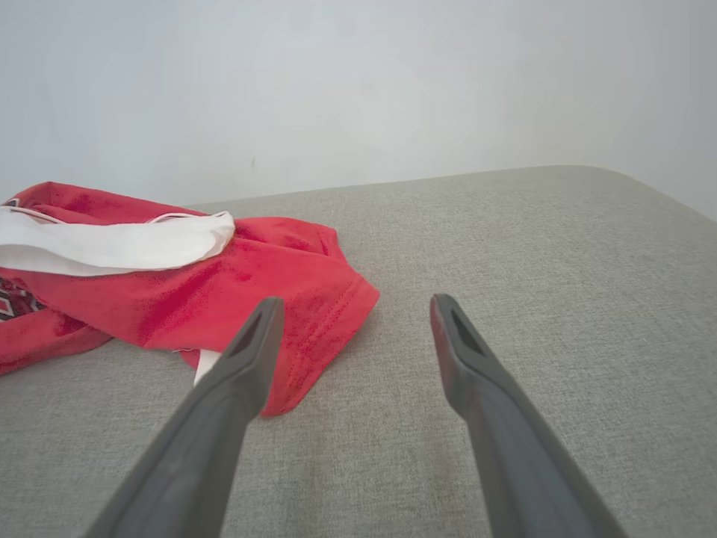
How far from the camera would you say the spot at pixel (34, 266) is (inches)? No need to be exact. Don't use digits.
Answer:
Eight inches
How much distance separates the camera from the spot at pixel (417, 391) (inches)? No need to be exact. Don't use digits.
Answer:
Seven inches
Tell me the distance from the camera to the spot at pixel (644, 353). Report lengths in inches. No need to be exact. Don't use digits.
Answer:
Seven inches
Which is closer to the camera if you compare the spot at pixel (84, 177) and the spot at pixel (351, 326)?
Answer:
The spot at pixel (351, 326)
how far the spot at pixel (91, 282) from the spot at pixel (644, 353)
Report lengths in inches. No need to be exact. Don't use digits.
Answer:
Twelve inches
What's the z-distance of the spot at pixel (640, 320) from the camera (inches)? No need to be exact. Don't use digits.
Answer:
Eight inches
Checking: how far is the spot at pixel (91, 282) from my camera right now (inches)? No need to be exact. Don't use digits.
Answer:
Eight inches
